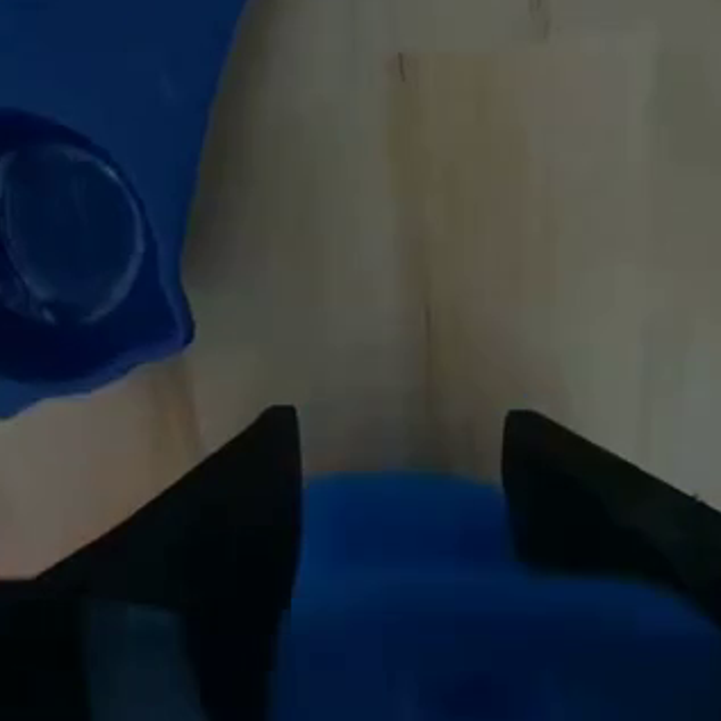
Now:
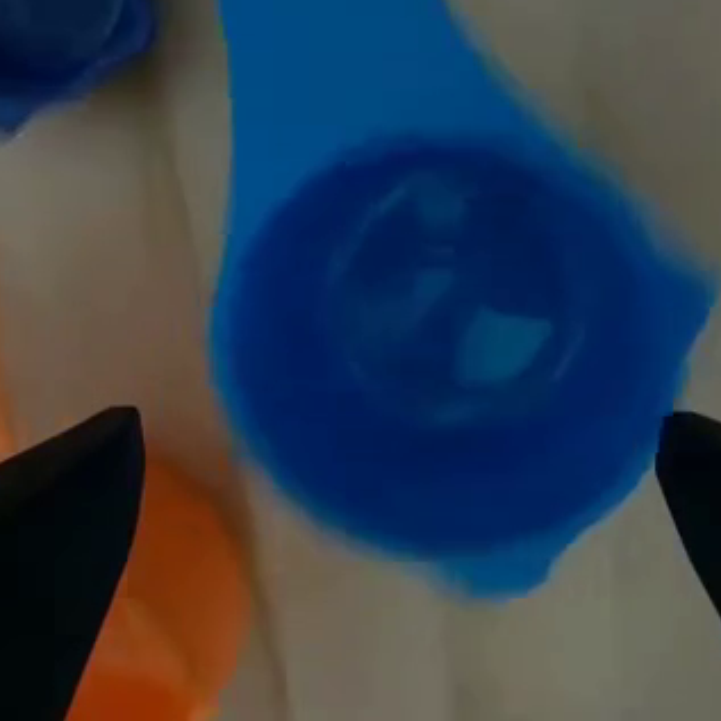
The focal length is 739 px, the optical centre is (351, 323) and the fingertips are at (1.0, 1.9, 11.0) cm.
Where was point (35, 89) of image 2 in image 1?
[44, 381]
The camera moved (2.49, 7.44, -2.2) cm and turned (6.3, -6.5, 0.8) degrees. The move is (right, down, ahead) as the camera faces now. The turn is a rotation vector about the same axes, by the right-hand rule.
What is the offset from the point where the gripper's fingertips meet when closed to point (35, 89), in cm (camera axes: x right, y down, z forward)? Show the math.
Same point in image 1: (44, 381)
Lens distortion: small
Corrected for the turn = (44, 381) rotated by (-6.3, 6.5, -0.8) degrees = (136, 464)
Parallax in y = 464 - 89 = 375 px
Pixels from centre = 464 - 323 = 141 px
Depth = (focal length * move down - pixels from centre * move ahead) / parallax = (739 * 7.44 - 141 * (-2.2)) / 375 = (5498.16 - (-310.2)) / 375 = 5808.36 / 375 = 15.5 cm
Right of the camera = (x - centre x) * depth / focal length = (35 - 351) * 15.5 / 739 = -6.6 cm
Down from the camera = (y - centre y) * depth / focal length = (89 - 323) * 15.5 / 739 = -4.9 cm
Offset = (right, down, depth) - fingertips = (-6.6, -4.9, 15.5) - (1.0, 1.9, 11.0) = (-7.6, -6.8, 4.5) cm
Between the fingers? no
